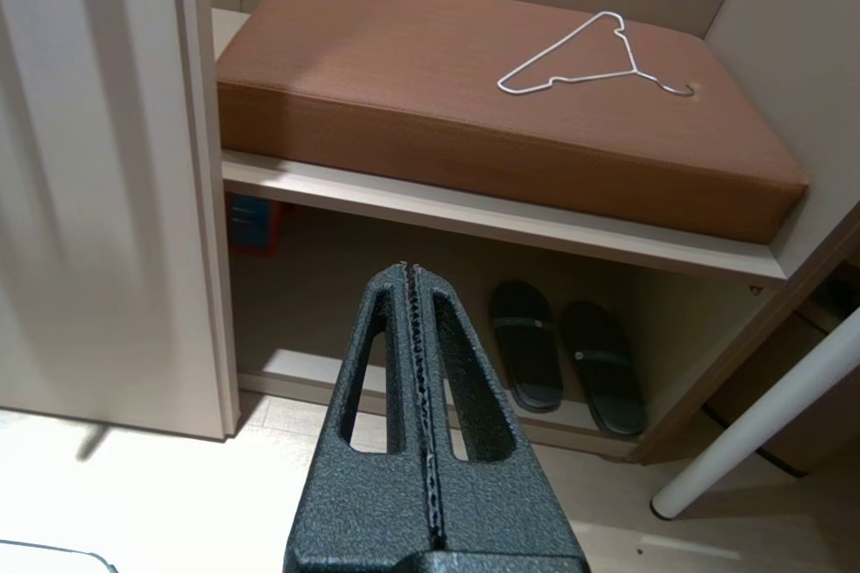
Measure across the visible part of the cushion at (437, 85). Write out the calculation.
Physical size ≈ 66.2 cm
Edges: (227, 48), (788, 149)
Size in the image = √((788 - 227)² + (149 - 48)²) = 570 px
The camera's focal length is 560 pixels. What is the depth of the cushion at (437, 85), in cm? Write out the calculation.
Distance = focal length · physical size / size in the image = 560 · 66.2 / 570 = 65.0 cm
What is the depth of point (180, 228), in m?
0.580
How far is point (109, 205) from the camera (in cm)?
56.7
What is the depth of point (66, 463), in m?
0.825
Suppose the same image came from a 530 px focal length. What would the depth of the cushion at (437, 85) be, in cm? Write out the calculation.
Distance = focal length · physical size / size in the image = 530 · 66.2 / 570 = 61.6 cm
